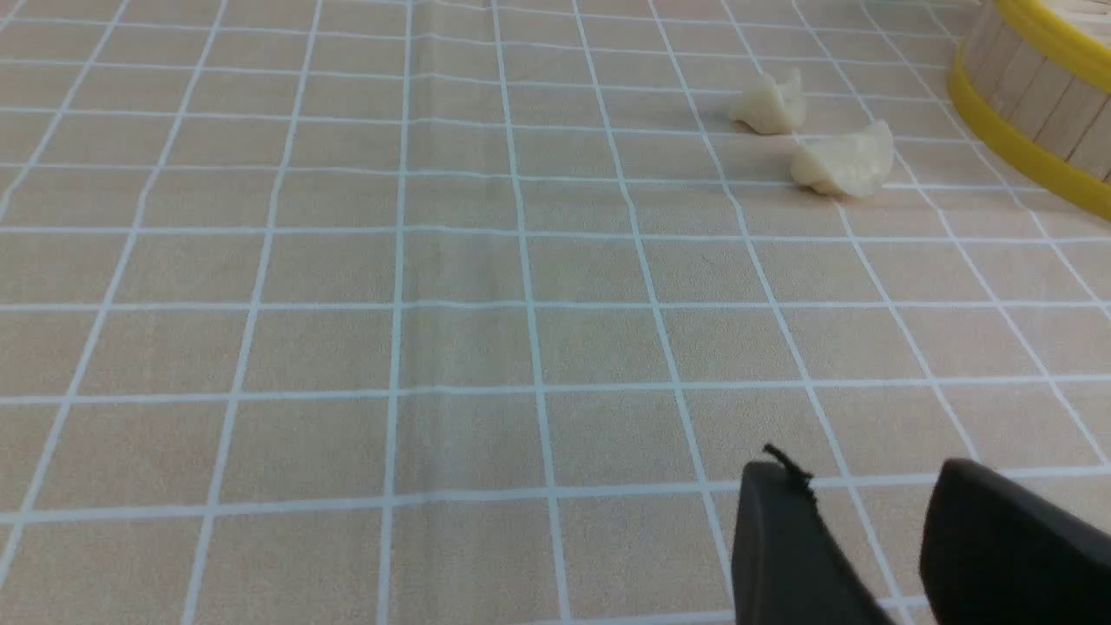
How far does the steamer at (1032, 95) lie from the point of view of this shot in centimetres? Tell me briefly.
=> 38.0 centimetres from the camera.
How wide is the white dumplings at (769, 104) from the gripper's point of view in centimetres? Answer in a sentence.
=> It's about 4.0 centimetres across.
